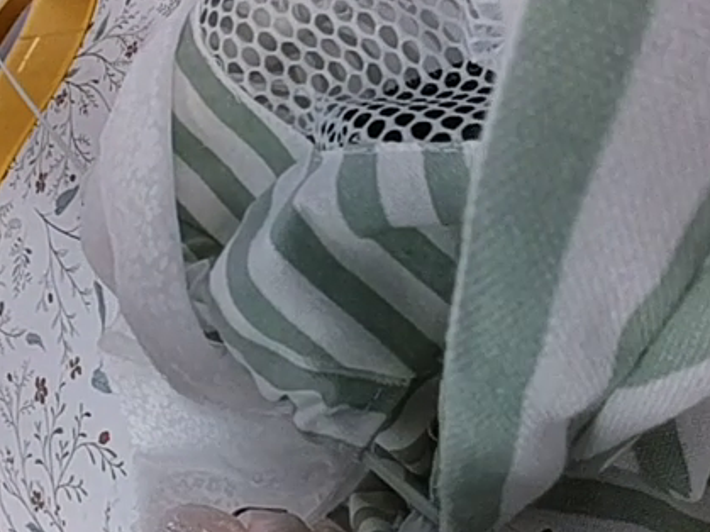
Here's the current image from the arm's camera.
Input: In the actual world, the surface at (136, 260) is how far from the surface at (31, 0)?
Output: 52.7 cm
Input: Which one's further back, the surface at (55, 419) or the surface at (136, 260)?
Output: the surface at (55, 419)
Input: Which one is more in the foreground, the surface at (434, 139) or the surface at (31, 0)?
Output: the surface at (434, 139)
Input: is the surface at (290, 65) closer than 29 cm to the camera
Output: yes
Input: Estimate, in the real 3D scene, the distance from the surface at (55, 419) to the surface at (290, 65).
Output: 30.0 cm
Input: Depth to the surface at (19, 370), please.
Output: 37.3 cm
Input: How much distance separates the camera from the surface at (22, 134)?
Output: 44.6 cm
